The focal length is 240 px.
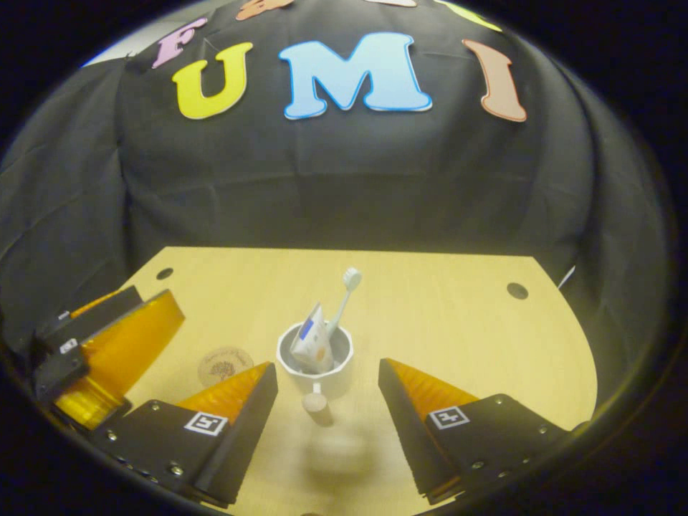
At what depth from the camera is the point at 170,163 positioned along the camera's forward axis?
1.825 feet

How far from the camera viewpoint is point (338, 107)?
43.6 centimetres

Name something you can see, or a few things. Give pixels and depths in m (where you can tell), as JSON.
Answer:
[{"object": "round cork coaster", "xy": [224, 365], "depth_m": 0.264}, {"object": "white ceramic cup", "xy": [331, 380], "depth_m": 0.186}, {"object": "pale toothbrush", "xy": [344, 300]}]

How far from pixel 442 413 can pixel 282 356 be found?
175 mm

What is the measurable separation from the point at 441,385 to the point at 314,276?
1.208 feet

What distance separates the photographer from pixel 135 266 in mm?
769

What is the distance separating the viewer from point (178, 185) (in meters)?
0.596

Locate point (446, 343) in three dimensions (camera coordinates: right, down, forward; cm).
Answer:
(15.2, 14.0, 29.1)

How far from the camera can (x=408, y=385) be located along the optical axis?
102 mm

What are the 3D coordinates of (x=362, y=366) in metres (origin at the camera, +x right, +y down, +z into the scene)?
(0.028, 0.162, 0.273)

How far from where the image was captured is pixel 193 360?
264 mm

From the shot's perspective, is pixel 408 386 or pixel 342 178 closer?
pixel 408 386

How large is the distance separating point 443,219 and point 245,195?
1.780ft

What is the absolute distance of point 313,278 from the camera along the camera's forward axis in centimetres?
44.4

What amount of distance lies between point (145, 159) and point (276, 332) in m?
0.902

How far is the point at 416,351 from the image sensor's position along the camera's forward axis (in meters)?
0.287

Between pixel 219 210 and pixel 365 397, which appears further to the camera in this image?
pixel 219 210

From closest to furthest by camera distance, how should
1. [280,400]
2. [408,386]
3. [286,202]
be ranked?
[408,386] → [280,400] → [286,202]
